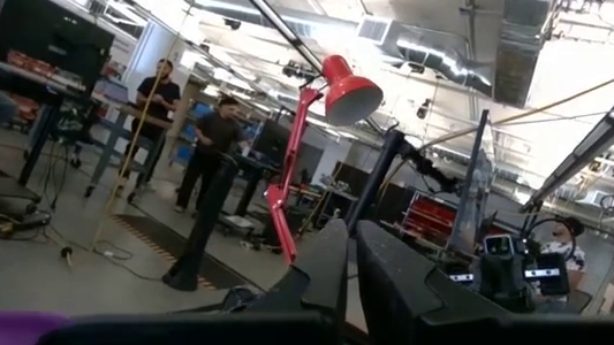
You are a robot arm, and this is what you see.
Work out whether point (x=559, y=116) or point (x=404, y=117) is the more distant one.
Point (x=404, y=117).
Need to know the nearer one: point (x=393, y=47) or point (x=175, y=280).
Point (x=175, y=280).
Would you say point (x=97, y=278) lies more than 6 feet from where the camera is?
Yep.
What's the camera's distance to point (x=38, y=86)?
9 feet.
I need to know if point (x=141, y=155) is closer than 6.9 feet to the camera.
Nope.
